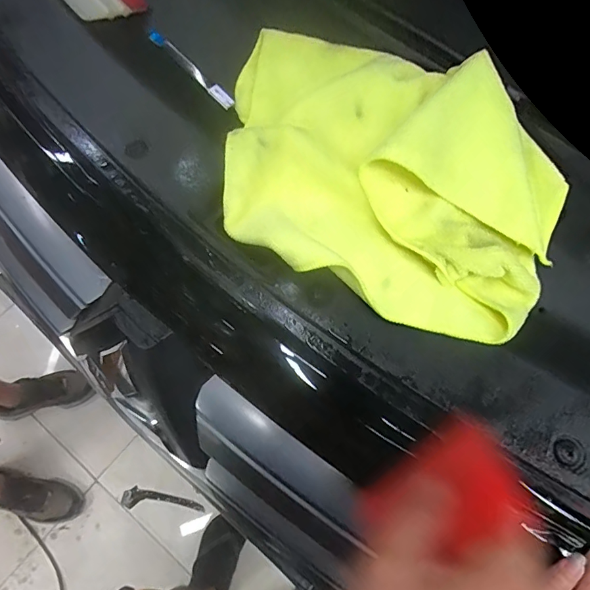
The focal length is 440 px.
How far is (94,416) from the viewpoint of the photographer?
4.223 ft

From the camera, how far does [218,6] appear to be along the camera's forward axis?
539 millimetres

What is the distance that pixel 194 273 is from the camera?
351 mm

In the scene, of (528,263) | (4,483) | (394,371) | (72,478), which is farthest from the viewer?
(72,478)

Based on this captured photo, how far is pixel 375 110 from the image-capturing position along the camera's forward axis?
0.359 meters

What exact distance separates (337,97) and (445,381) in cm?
24.6

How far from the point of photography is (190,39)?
53.9 centimetres

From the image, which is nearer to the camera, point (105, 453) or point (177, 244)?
point (177, 244)

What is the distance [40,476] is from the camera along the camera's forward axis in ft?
4.023

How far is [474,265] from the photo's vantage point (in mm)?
333

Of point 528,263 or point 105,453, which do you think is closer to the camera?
point 528,263

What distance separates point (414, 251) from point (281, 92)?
7.25 inches

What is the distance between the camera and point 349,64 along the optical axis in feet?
1.250

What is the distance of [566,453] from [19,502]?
128.3 cm

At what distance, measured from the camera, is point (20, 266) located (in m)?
0.571

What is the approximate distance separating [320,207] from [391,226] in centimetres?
5.8

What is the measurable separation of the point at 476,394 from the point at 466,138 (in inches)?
7.52

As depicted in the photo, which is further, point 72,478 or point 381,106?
point 72,478

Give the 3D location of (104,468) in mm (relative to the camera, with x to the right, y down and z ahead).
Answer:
(-537, 489, 1243)

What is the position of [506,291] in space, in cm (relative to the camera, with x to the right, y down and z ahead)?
(16.7, -0.3, 34.7)

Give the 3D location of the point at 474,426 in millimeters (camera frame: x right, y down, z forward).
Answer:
(124, 91, 305)

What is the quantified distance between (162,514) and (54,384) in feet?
1.595

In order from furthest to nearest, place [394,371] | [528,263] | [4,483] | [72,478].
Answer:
[72,478] > [4,483] > [528,263] > [394,371]
